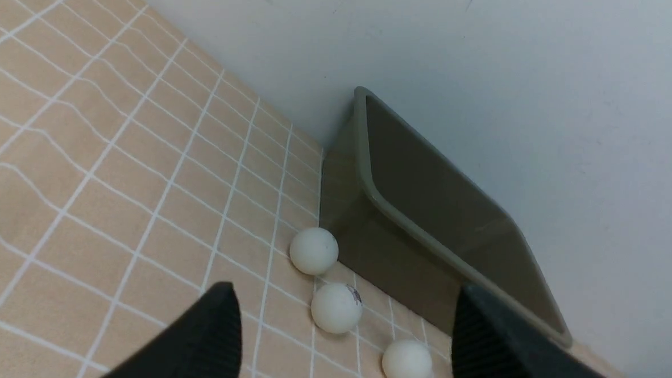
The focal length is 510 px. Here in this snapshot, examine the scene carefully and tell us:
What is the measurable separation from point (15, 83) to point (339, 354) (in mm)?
297

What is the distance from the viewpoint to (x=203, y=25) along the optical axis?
555 mm

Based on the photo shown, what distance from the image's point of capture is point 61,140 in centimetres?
33.4

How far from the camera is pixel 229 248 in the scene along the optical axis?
0.389 m

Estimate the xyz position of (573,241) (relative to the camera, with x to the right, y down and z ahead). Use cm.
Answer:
(33.0, 7.3, 71.2)

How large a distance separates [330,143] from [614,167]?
0.357m

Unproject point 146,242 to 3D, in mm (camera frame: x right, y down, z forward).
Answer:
(-122, 35, 333)

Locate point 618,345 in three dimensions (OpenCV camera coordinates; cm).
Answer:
(46.0, 25.6, 83.6)

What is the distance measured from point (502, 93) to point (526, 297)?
0.238 metres

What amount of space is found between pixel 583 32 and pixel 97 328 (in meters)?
0.538

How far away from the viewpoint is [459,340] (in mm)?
112

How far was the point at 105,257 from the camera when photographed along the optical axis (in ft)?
0.996

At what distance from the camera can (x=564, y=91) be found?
23.23 inches

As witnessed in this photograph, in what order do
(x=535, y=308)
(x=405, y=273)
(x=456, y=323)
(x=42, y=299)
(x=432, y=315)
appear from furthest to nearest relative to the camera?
1. (x=535, y=308)
2. (x=432, y=315)
3. (x=405, y=273)
4. (x=42, y=299)
5. (x=456, y=323)

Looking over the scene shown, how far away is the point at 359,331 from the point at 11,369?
10.64 inches

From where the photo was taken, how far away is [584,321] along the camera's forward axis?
804 millimetres

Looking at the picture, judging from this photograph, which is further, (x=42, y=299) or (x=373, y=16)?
(x=373, y=16)

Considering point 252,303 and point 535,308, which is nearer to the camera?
point 252,303

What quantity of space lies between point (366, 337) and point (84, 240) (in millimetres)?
244

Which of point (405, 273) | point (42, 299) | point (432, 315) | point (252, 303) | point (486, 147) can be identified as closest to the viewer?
point (42, 299)

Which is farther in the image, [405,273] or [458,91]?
[458,91]

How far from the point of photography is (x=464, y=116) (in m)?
0.612

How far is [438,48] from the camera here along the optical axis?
1.858 ft
